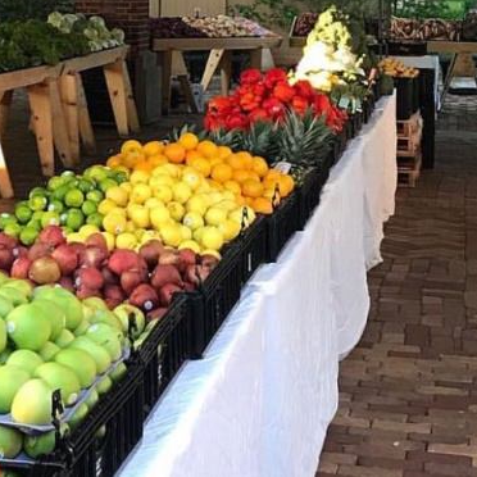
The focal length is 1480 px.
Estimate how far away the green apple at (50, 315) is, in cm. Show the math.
Edges: (37, 298), (58, 337)
Real size: about 9.7 cm
Apparent size = sqrt((58 - 37)^2 + (337 - 298)^2) = 44 px
Depth = focal length * real size / apparent size = 1480 * 9.7 / 44 = 326.3 cm
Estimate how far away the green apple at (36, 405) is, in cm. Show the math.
Edges: (12, 399), (56, 399)
Real size: about 8.2 cm
Apparent size = 56 - 12 = 44 px
Depth = focal length * real size / apparent size = 1480 * 8.2 / 44 = 275.8 cm
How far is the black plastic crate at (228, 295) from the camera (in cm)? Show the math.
Edges: (269, 216), (191, 335)
Real size: about 38.5 cm
Apparent size = sqrt((269 - 191)^2 + (335 - 216)^2) = 142 px
Depth = focal length * real size / apparent size = 1480 * 38.5 / 142 = 401.3 cm
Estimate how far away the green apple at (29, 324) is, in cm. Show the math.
Edges: (29, 303), (29, 350)
Real size: about 9.7 cm
Apparent size = 350 - 303 = 47 px
Depth = focal length * real size / apparent size = 1480 * 9.7 / 47 = 305.4 cm
